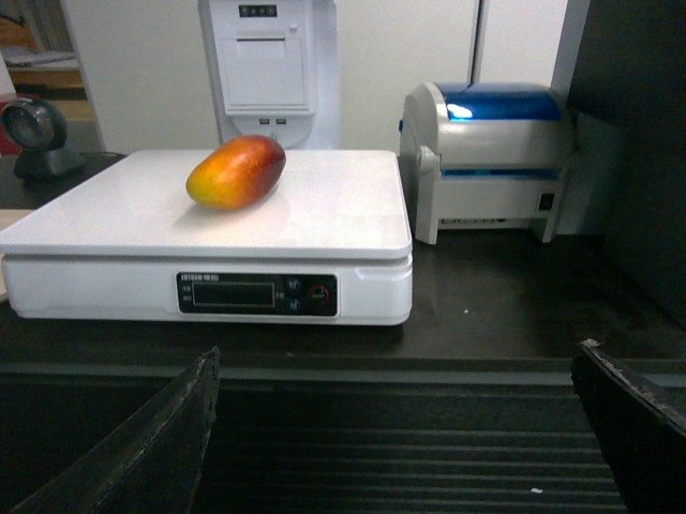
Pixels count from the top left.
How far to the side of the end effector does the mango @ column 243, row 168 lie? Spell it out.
left by eleven centimetres

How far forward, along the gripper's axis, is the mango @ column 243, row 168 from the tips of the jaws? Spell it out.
thirty centimetres

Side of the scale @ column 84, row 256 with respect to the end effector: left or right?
left

